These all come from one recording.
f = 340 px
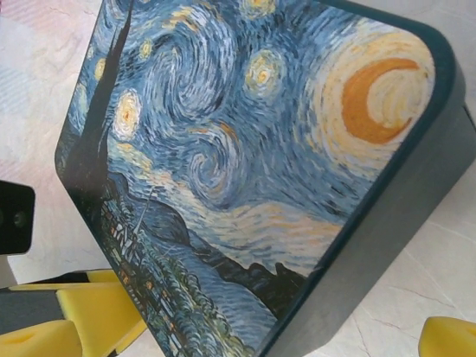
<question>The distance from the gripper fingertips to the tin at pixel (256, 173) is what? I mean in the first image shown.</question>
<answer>4.7 centimeters</answer>
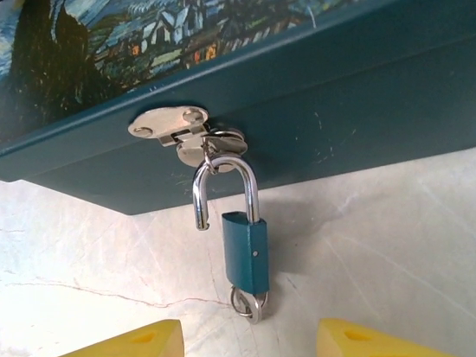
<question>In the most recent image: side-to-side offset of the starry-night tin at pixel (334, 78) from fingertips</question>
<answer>1.9 centimeters right</answer>
